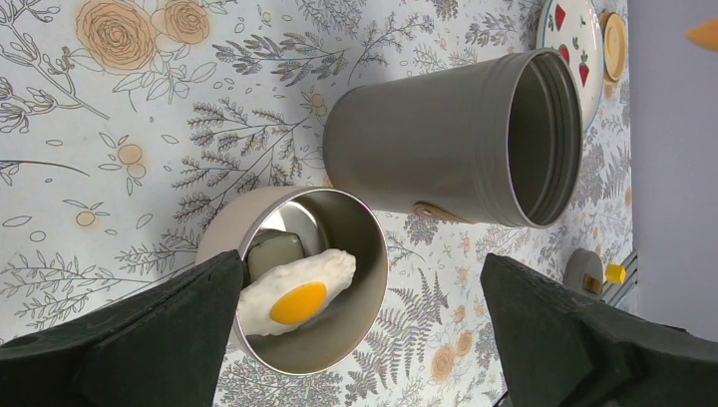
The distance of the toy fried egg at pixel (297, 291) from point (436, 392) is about 268 mm.
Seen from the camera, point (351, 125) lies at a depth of 317 mm.
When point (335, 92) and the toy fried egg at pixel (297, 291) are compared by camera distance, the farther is point (335, 92).
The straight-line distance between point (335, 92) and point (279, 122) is 58 mm.
